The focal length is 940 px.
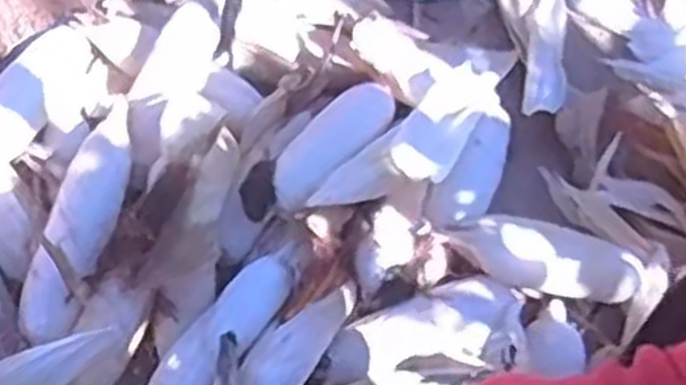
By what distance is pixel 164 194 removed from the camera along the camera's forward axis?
2.374 feet

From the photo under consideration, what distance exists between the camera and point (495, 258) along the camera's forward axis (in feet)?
2.755

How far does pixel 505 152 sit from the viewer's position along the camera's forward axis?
94.1 cm

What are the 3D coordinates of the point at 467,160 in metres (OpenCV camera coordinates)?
(0.112, -0.030, 0.900)

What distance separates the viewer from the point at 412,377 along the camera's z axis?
0.795m

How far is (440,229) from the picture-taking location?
84.3 cm

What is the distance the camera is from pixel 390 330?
0.805 metres

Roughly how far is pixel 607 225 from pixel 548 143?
106 mm

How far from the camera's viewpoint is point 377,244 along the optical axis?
839 mm

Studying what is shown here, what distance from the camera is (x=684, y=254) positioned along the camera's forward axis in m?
0.948

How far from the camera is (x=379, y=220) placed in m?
0.846

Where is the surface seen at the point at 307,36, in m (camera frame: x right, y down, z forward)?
(-0.036, -0.156, 0.934)

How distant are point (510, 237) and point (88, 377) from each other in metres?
0.380

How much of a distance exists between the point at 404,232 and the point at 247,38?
0.258 m

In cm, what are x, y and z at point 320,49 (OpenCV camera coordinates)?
(-2.3, -14.2, 93.3)
